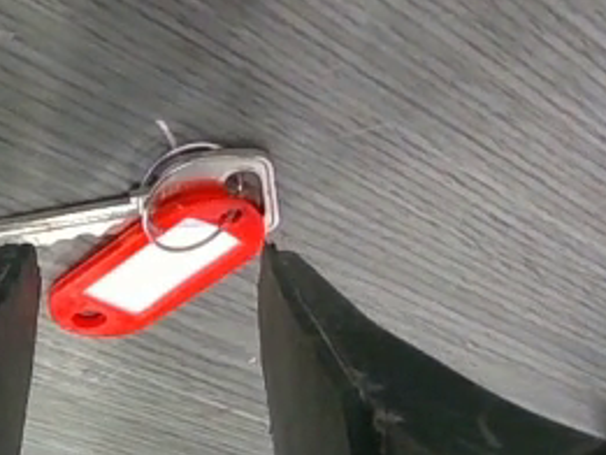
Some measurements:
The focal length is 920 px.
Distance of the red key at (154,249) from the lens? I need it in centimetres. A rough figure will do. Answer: 16 cm
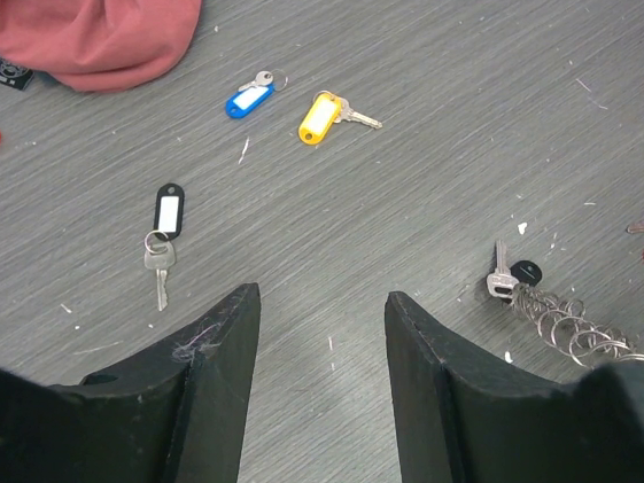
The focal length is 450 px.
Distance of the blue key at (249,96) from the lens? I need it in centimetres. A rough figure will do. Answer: 39 cm
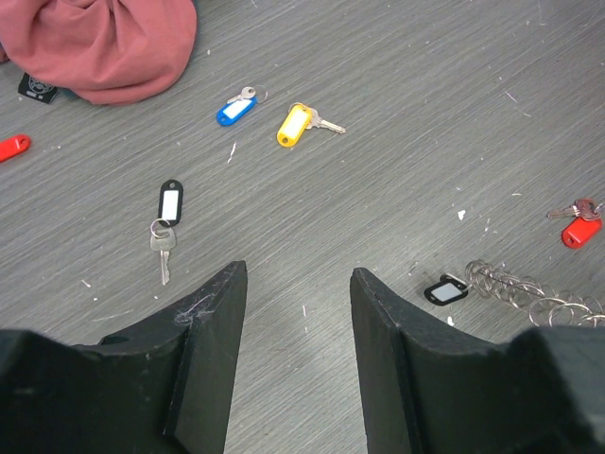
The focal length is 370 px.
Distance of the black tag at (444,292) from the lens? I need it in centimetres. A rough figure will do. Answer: 33 cm
